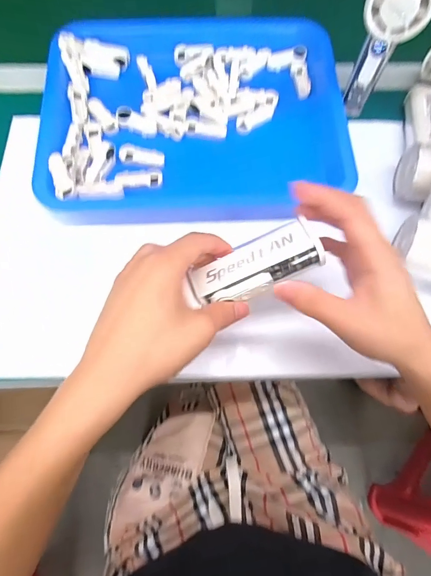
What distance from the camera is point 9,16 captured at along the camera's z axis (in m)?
0.913

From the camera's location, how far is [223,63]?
17.18 inches

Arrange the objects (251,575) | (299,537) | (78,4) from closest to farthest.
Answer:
1. (251,575)
2. (299,537)
3. (78,4)

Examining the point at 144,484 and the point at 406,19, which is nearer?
the point at 406,19

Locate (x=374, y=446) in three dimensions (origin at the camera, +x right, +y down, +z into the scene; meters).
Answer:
(0.448, 0.444, 0.998)

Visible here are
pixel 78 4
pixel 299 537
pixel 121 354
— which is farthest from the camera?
pixel 78 4

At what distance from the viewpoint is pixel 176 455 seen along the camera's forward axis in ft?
1.500

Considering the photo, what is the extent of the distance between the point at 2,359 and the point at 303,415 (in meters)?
0.346

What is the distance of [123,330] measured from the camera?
21.4cm

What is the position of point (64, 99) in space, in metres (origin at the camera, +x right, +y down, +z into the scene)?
(-0.174, -0.217, 0.409)

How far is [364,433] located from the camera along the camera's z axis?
3.336 feet

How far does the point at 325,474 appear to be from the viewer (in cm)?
42.4

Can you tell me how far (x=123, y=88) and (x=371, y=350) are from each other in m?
0.433

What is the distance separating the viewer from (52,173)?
0.364m

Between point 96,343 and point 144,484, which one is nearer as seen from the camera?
point 96,343

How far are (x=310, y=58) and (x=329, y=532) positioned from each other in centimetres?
55.6

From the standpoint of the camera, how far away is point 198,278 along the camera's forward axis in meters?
0.277

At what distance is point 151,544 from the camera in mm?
394

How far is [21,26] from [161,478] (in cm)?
114.1

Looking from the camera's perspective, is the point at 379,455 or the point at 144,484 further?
the point at 379,455

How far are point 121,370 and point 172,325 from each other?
3.9cm

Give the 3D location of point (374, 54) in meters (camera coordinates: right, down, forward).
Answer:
(0.162, -0.238, 0.362)

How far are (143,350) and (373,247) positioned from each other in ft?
0.543
